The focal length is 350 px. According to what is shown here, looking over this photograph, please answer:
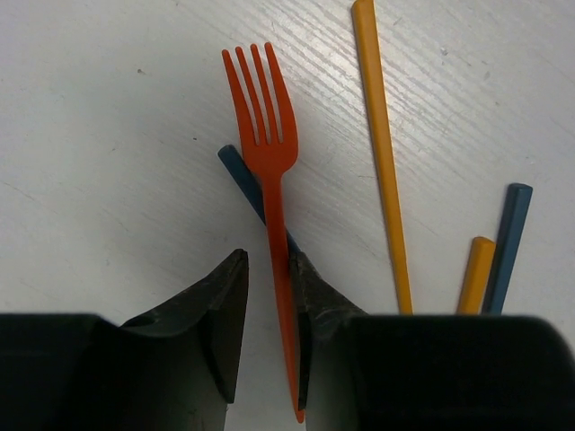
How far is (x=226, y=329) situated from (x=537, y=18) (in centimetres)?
15.4

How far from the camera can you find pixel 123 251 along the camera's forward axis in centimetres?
16.0

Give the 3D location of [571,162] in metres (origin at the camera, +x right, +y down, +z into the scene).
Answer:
(0.118, -0.023, 0.141)

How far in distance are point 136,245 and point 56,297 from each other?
2.01 inches

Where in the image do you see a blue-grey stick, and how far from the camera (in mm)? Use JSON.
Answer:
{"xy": [508, 241], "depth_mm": 148}

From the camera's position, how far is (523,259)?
0.15m

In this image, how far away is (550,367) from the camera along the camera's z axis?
0.101 ft

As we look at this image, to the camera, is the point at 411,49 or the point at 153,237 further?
the point at 153,237

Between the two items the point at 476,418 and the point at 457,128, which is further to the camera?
the point at 457,128

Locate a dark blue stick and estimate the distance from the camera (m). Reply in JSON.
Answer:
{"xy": [243, 175], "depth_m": 0.145}

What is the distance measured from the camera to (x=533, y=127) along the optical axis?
0.14m

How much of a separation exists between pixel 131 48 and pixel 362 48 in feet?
0.29

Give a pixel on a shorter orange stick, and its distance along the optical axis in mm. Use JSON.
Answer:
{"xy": [476, 269], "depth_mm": 152}

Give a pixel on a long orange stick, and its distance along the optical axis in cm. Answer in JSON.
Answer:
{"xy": [383, 152], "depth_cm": 14.0}

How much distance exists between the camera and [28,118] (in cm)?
14.4

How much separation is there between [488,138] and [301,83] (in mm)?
78

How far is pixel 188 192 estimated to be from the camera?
151mm

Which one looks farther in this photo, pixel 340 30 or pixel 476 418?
pixel 340 30

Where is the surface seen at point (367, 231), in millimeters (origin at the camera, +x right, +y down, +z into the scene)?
(37, 5, 153)

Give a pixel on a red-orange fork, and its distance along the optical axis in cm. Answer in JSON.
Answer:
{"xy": [269, 162], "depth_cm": 14.0}

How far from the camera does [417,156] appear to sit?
143mm

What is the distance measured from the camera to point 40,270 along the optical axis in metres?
0.16
